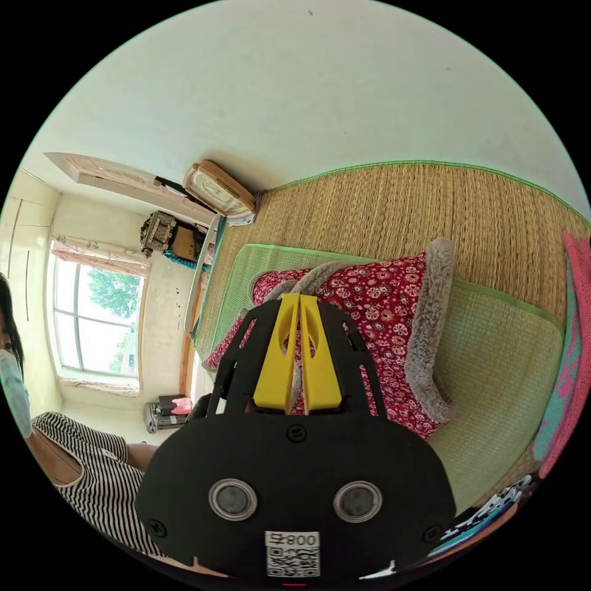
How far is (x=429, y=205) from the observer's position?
0.267m

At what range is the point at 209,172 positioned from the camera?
0.511 meters

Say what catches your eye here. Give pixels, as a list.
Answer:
- green mat (498,369)

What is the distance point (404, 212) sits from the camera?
0.308 meters

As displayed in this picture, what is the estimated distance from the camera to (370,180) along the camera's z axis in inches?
14.34

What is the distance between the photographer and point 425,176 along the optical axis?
0.871 feet

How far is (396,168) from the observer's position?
12.35 inches

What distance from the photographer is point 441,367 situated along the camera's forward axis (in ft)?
0.737
